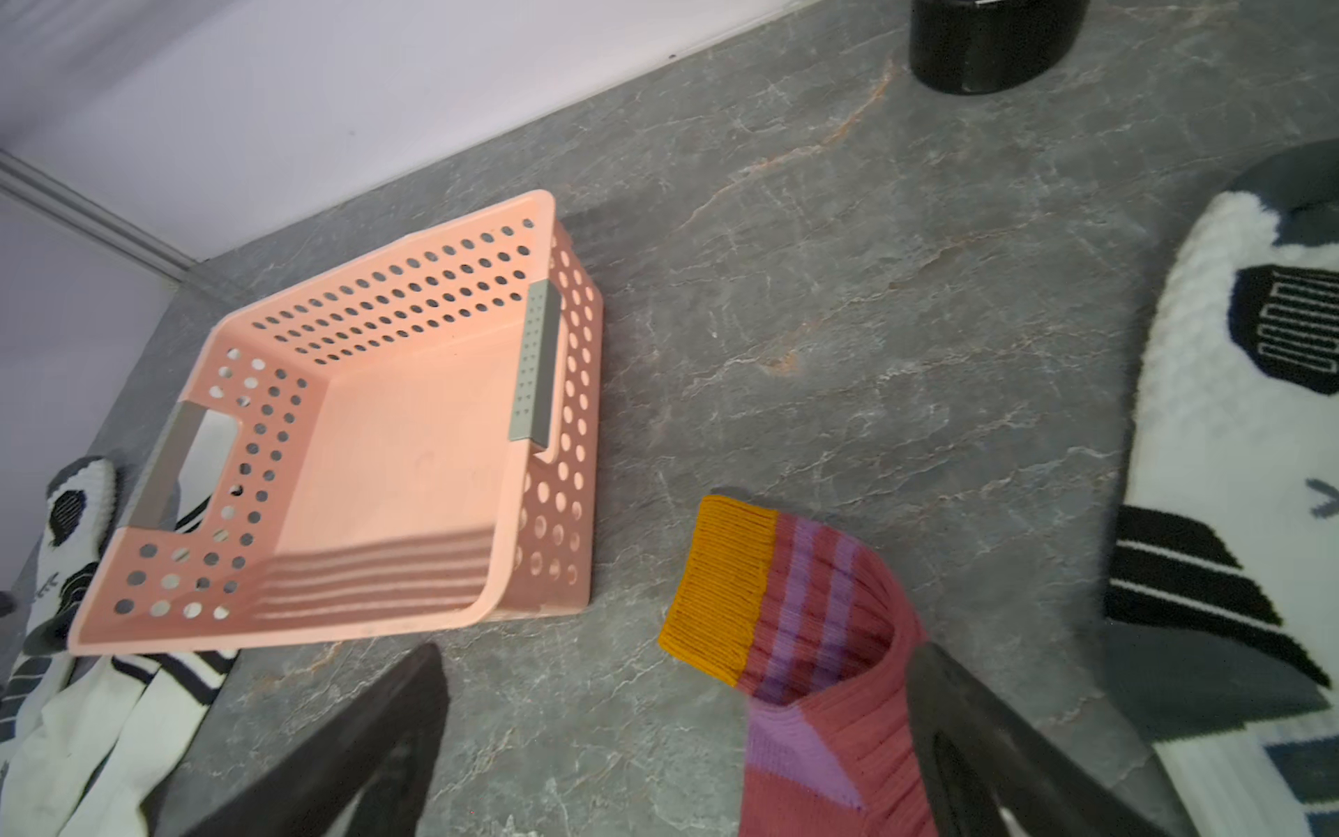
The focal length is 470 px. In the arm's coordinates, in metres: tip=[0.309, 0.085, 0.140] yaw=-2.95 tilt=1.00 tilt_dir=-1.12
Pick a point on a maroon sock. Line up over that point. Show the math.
Maroon sock: at (833, 651)
Going straight down, the gripper lands at: (782, 674)
Offset right in the picture ≈ 0.022 m
Offset up in the picture ≈ 0.008 m
Picture right, in the arm's axes = (cos(yaw), sin(yaw)) = (cos(-2.95), sin(-2.95)) = (-0.982, -0.190)
Picture up, in the arm's axes = (-sin(yaw), cos(yaw)) = (0.190, -0.982)
Move = offset right × picture right + offset up × picture up = 0.022 × (-0.982, -0.190) + 0.008 × (0.190, -0.982) = (-0.020, -0.012) m
Goal = tip + move = (0.309, 0.085) + (-0.020, -0.012) = (0.289, 0.073) m
Length of the move = √((-0.020)² + (-0.012)²) = 0.023 m
Lined up to begin with (within 0.02 m)? 0.023 ≥ 0.02, so no
